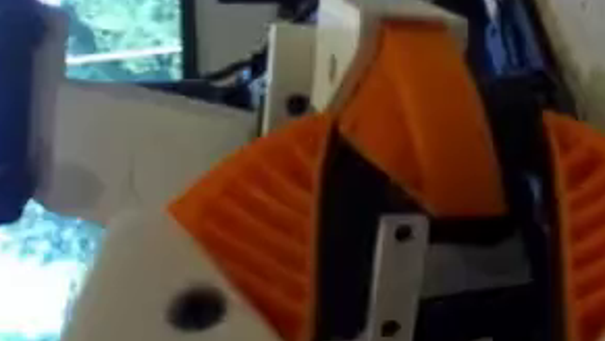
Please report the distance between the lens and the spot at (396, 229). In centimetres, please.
27.7 cm
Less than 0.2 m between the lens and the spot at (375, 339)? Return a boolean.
False
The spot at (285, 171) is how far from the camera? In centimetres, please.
14.2 cm
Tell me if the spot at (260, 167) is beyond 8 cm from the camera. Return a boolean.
True
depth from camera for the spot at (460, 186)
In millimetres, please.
179 mm
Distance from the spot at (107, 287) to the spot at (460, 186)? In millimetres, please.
89 mm
